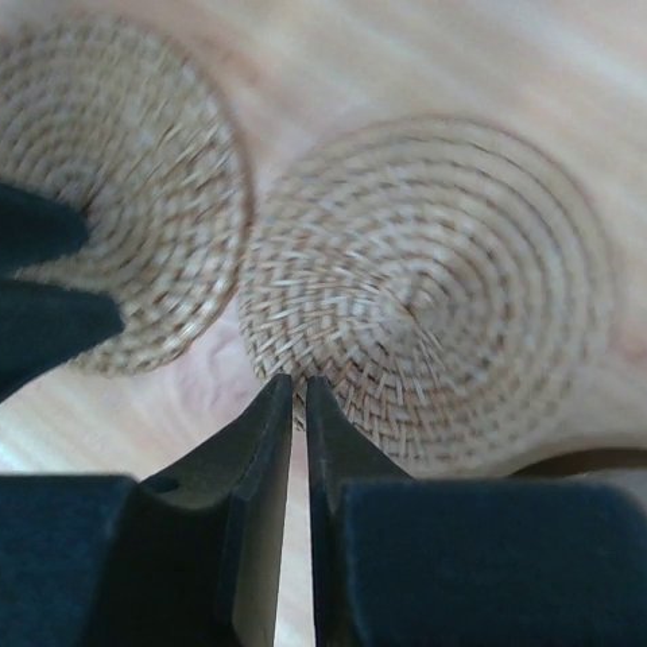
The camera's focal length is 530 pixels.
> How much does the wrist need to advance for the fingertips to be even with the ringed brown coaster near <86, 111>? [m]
0.06 m
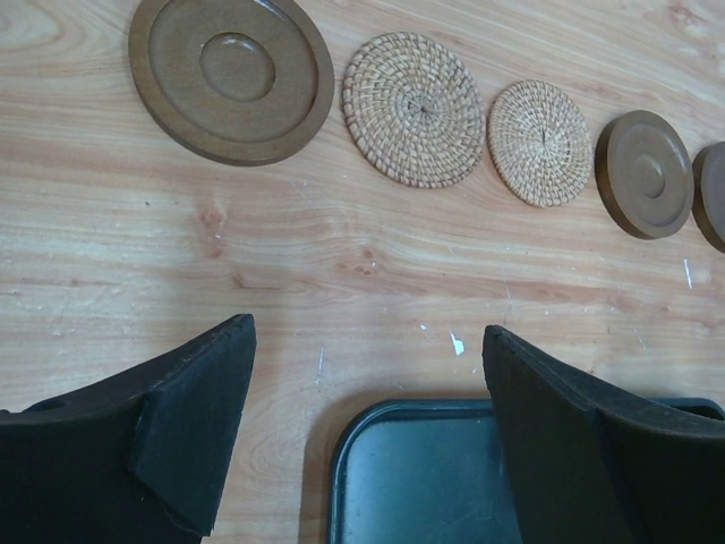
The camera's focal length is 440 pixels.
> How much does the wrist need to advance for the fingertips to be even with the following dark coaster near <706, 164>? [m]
0.26 m
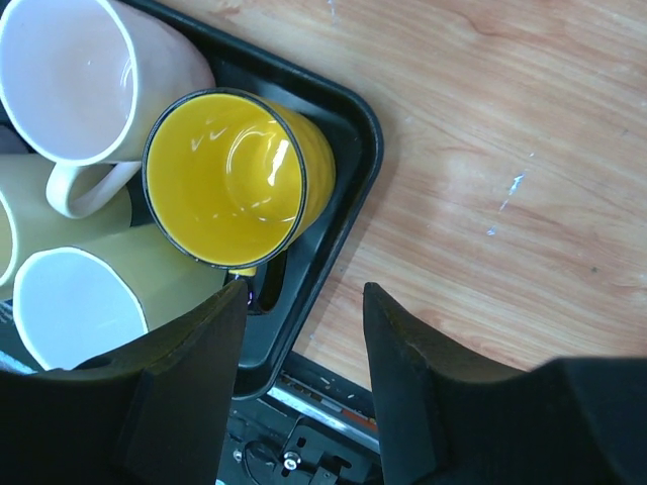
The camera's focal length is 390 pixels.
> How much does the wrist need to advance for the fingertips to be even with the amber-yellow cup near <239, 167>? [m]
0.13 m
